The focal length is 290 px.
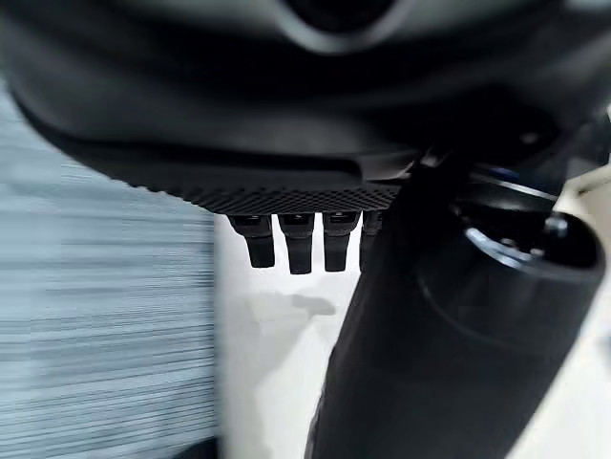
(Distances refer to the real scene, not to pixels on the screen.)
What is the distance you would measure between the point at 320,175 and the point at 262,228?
2.58 inches

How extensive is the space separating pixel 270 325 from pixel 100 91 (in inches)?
8.29

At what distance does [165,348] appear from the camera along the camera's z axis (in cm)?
51.4

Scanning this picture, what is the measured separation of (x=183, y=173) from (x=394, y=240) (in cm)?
4.8

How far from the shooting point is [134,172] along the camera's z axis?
6.7 cm

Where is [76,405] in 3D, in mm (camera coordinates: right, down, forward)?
(-378, 257, 447)

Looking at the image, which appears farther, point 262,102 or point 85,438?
point 85,438

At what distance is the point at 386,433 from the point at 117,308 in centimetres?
57.4

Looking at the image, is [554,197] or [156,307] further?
[156,307]

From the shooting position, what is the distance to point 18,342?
0.440 meters

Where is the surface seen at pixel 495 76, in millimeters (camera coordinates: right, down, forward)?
(30, -27, 49)

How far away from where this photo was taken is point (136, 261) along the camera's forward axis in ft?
1.753

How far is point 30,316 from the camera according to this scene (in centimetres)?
45.5

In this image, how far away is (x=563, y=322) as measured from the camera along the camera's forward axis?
5.8 cm

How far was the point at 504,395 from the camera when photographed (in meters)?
0.063

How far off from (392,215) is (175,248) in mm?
580

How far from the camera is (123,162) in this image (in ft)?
0.207

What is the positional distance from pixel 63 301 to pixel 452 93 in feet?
2.070

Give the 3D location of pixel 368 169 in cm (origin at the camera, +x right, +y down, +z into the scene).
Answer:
(1.1, -1.6, 6.6)

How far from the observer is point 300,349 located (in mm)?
233

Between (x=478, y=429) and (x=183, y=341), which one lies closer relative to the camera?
(x=478, y=429)
